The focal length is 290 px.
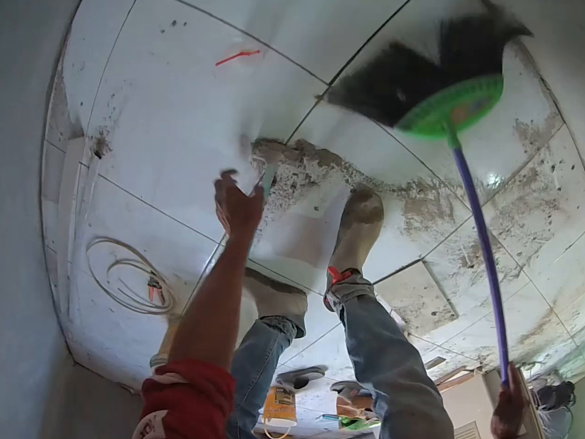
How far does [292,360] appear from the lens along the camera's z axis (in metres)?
1.151

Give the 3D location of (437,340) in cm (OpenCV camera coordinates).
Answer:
(60.5, 50.9, 101.4)

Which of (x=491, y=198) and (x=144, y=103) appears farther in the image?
(x=491, y=198)

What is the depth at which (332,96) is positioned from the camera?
0.533 meters

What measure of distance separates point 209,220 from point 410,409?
25.08 inches

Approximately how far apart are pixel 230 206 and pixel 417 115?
0.379 metres

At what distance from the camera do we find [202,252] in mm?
811

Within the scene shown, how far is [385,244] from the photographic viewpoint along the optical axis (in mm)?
740

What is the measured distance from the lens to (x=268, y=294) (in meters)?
0.823

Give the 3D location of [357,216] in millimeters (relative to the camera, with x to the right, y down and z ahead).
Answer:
(148, -8, 637)

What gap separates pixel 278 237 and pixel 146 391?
0.558m

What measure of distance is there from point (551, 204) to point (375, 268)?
2.032 ft

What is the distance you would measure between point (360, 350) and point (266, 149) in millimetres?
428

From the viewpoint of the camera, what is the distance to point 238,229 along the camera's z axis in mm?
519

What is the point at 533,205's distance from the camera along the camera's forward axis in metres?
0.622

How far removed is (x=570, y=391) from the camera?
116.3cm

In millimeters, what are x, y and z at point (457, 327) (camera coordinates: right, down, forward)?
(662, 432, 951)

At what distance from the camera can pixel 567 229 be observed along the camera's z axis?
65.1 centimetres

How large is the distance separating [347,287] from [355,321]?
10.0 cm
